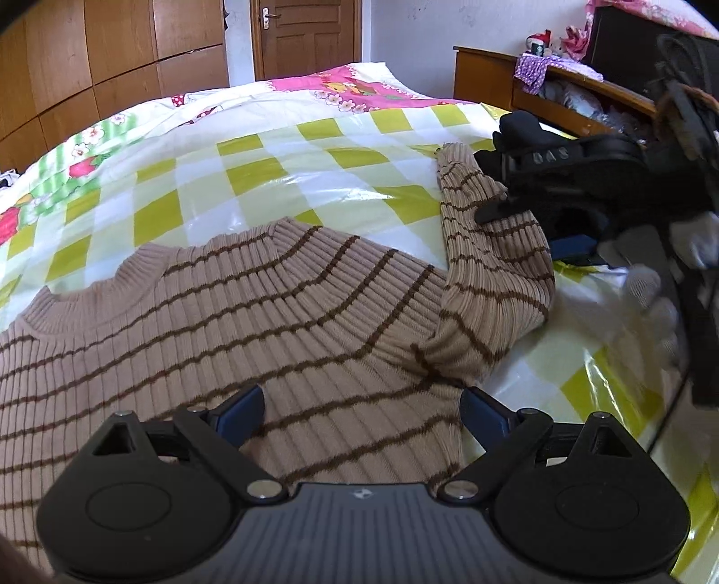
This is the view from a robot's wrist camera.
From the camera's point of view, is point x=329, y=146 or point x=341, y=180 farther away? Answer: point x=329, y=146
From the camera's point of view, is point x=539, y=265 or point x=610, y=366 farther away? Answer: point x=539, y=265
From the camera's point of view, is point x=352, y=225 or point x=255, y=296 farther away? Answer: point x=352, y=225
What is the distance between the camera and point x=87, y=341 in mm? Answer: 180 mm
